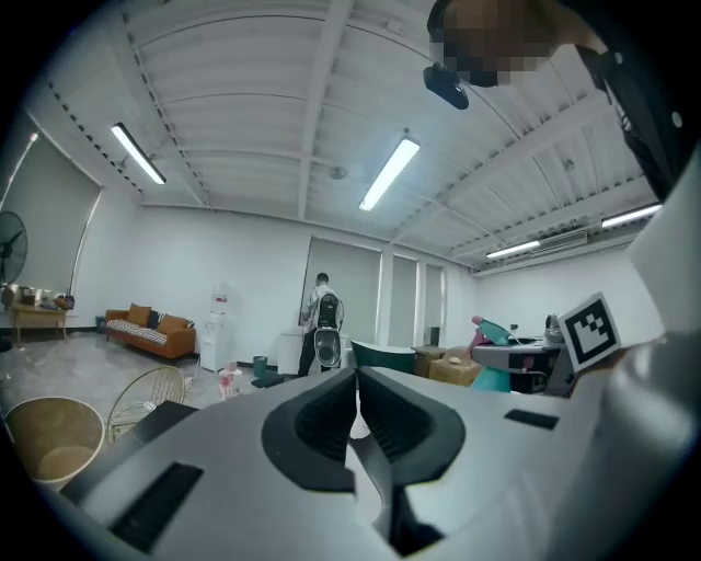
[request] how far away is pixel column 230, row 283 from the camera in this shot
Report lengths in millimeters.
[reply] 2430
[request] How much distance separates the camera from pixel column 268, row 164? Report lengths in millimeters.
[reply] 1768
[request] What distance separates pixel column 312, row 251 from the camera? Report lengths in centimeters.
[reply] 306.0
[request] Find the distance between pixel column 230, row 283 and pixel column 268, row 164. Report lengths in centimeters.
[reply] 194.9
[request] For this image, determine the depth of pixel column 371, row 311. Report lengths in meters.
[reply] 3.304
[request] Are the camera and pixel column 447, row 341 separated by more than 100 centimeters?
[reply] yes
